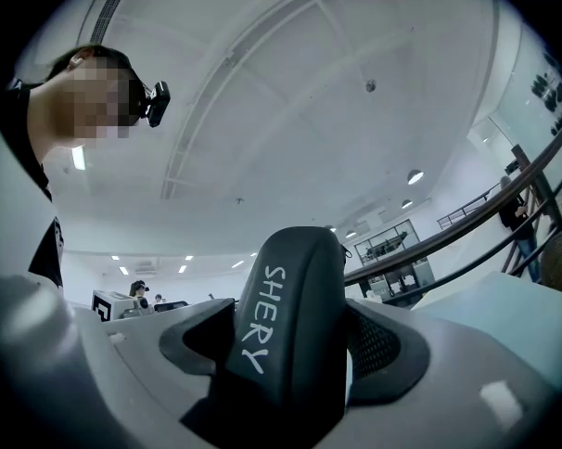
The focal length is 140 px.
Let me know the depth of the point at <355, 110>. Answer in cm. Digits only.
228
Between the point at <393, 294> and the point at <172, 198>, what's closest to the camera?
point at <172, 198>
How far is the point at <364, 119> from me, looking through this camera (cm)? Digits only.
246
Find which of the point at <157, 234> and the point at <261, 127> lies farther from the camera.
point at <157, 234>
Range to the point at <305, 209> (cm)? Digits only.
514
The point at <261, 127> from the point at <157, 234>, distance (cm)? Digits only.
350
